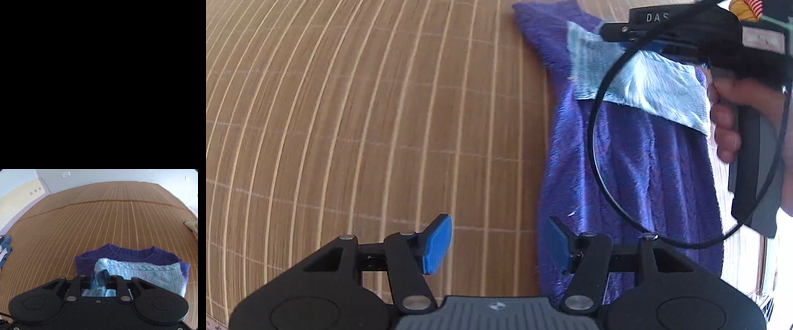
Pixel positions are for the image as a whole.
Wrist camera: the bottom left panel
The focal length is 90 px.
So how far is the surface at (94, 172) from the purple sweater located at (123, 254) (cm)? Around 130.2 centimetres, point to point.
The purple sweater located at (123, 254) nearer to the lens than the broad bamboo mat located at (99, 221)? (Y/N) Y
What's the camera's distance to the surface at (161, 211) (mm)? 354 millimetres, roughly.
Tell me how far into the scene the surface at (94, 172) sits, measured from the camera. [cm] The surface at (94, 172) sits about 94.0 centimetres away.
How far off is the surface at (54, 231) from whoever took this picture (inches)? Looks like 16.1 inches.
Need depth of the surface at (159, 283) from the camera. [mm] Roughly 147 millimetres.
